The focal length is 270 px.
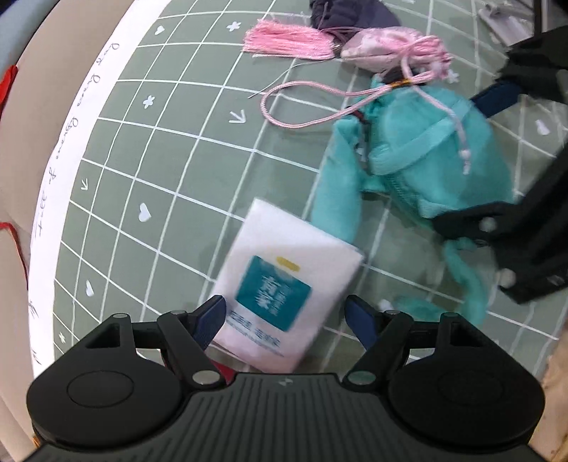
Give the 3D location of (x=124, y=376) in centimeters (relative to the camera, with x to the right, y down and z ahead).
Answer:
(-4.1, 3.5, 5.1)

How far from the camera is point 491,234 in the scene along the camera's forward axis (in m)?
0.095

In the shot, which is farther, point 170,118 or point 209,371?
point 170,118

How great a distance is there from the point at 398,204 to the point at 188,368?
13.7 centimetres

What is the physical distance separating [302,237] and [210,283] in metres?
0.077

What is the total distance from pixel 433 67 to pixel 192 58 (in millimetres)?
192

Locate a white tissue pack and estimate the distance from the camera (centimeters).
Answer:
(284, 284), 13.6 centimeters

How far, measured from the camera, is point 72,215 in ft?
0.678

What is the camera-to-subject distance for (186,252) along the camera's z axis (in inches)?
6.94

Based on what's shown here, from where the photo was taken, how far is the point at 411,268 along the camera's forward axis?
148 mm

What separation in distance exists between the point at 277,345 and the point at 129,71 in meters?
0.287

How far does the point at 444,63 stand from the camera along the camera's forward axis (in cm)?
12.0

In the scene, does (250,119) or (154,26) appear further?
(154,26)

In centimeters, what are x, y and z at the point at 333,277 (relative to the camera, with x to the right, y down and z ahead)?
(2.5, 2.1, 13.3)

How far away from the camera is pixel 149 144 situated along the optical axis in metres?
0.187

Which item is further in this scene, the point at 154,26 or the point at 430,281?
the point at 154,26

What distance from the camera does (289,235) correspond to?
13.5cm

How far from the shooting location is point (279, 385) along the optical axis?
0.056 metres
